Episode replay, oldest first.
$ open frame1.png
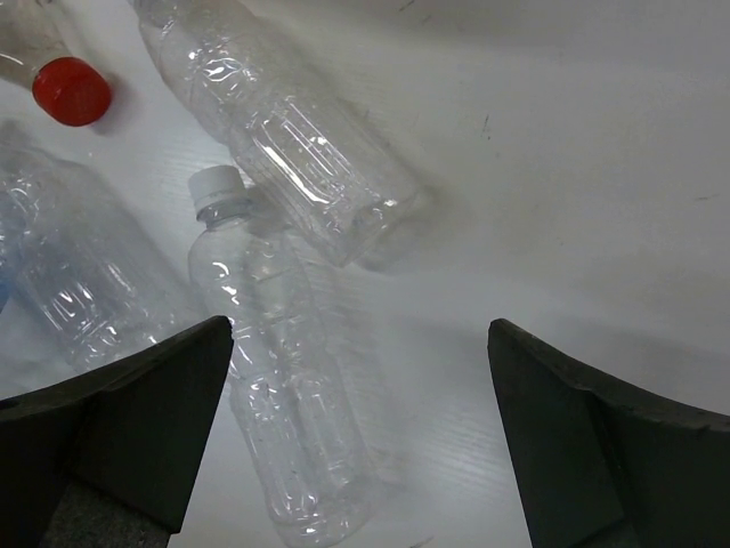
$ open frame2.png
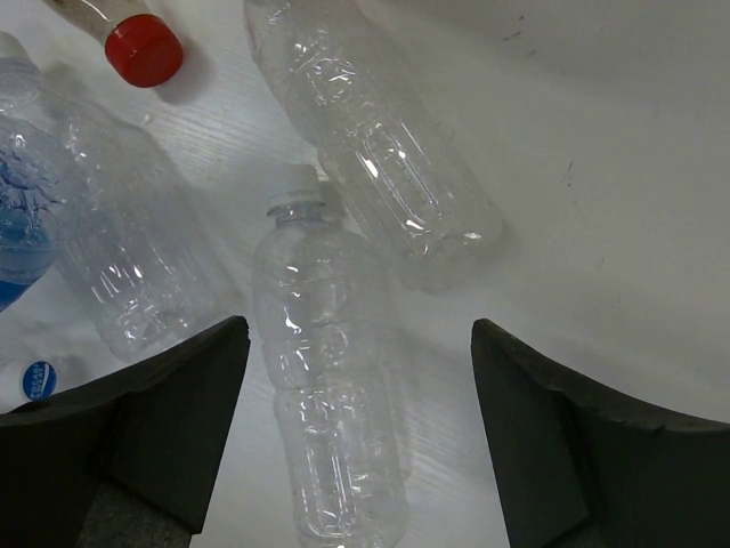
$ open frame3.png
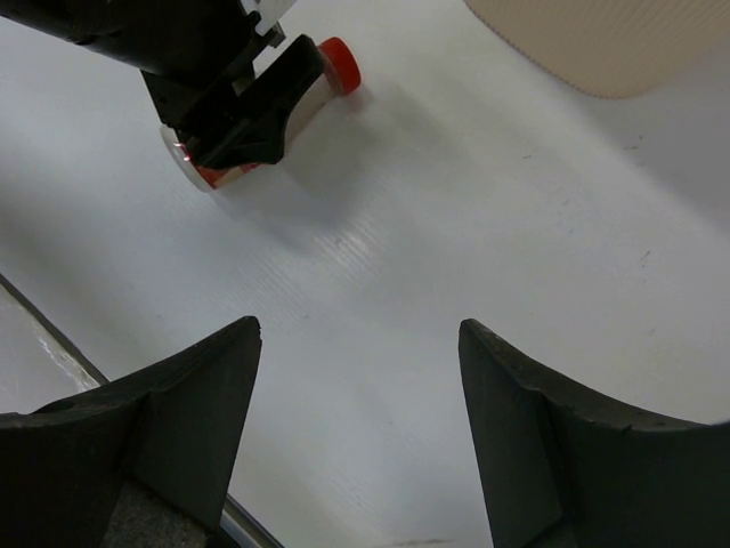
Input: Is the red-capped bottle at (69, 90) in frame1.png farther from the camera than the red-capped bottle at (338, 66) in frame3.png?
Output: no
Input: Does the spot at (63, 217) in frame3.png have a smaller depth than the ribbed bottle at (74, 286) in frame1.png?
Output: no
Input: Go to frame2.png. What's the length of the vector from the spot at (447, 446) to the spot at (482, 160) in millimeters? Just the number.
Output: 173
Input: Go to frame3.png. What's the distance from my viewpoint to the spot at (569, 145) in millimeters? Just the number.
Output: 343
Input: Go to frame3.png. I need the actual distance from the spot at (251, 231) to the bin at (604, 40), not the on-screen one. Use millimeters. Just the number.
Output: 280
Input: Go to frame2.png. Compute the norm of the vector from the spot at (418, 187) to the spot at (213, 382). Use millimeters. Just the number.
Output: 176
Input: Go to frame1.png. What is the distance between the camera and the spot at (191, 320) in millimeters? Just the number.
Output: 294
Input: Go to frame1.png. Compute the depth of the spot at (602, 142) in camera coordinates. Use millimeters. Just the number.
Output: 243
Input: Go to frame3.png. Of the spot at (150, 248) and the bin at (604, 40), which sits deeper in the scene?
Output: spot at (150, 248)
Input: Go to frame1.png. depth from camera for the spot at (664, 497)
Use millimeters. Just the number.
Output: 60
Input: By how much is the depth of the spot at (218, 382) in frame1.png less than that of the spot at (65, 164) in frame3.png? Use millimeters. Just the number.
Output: 221
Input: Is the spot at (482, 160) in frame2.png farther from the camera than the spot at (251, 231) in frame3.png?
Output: no
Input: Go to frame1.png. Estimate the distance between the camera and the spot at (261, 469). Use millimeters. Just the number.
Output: 234
